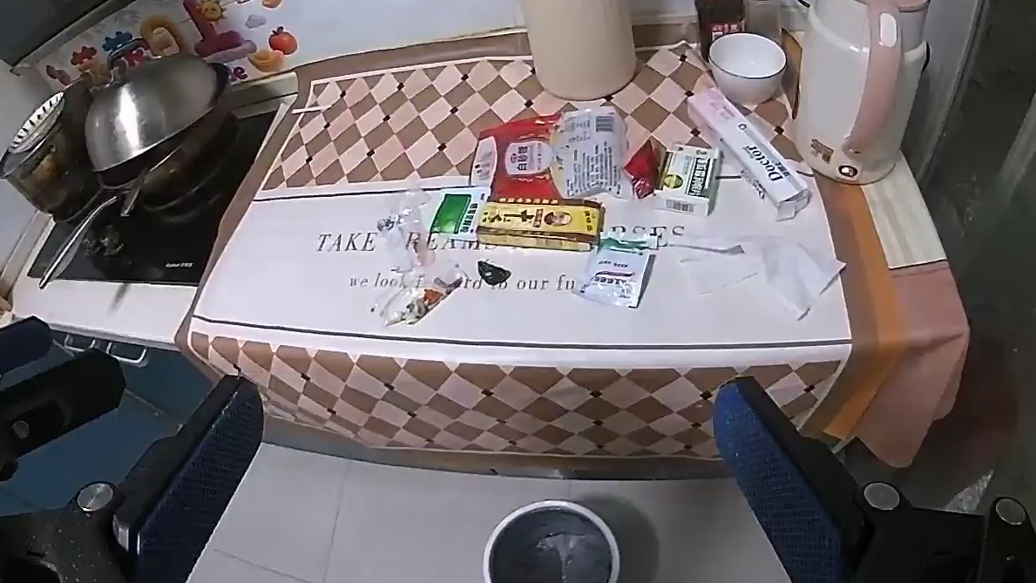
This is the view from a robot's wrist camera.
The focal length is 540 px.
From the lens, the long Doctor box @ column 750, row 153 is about 60 cm away.
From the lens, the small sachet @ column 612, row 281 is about 58 cm away.
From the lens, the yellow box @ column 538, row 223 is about 65 cm away.
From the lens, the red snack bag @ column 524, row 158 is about 73 cm away.
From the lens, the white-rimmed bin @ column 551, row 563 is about 100 cm away.
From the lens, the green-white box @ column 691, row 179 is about 63 cm away.
